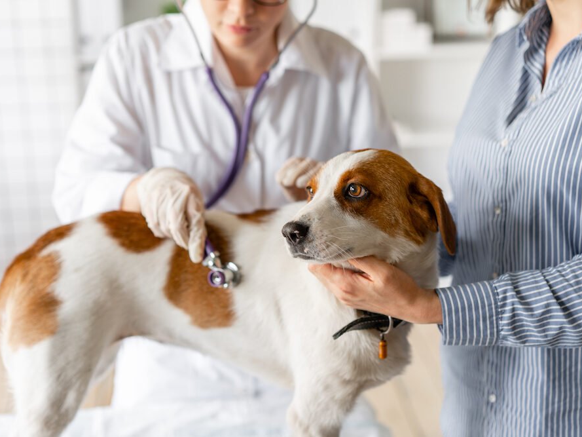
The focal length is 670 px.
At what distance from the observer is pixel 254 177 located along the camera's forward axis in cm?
150

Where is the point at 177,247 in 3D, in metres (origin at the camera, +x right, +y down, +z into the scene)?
(-0.20, 0.05, 1.19)

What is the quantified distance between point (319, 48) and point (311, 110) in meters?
0.15

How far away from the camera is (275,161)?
1.51 meters

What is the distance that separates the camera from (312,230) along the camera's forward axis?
37.7 inches

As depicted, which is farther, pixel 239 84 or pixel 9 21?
pixel 9 21

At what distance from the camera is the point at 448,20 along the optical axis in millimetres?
3386

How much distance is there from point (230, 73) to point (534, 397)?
3.02ft

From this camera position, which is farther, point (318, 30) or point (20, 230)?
point (20, 230)

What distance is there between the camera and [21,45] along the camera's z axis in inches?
129

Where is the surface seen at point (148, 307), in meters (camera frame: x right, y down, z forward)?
(-0.25, 0.16, 1.17)

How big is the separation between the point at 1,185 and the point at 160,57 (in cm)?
228

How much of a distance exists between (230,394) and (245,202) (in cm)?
45

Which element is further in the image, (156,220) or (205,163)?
(205,163)

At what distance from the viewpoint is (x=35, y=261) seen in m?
1.16

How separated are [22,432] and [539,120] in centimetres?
99

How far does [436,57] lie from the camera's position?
3.41 metres

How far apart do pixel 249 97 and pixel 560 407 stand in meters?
0.89

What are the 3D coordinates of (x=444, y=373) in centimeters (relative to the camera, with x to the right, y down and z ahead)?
(32, 32, 137)

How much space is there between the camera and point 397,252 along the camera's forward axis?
1052 millimetres

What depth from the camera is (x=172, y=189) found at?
1162mm

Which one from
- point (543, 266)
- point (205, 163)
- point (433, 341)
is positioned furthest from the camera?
point (433, 341)

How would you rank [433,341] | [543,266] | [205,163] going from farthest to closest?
[433,341] → [205,163] → [543,266]
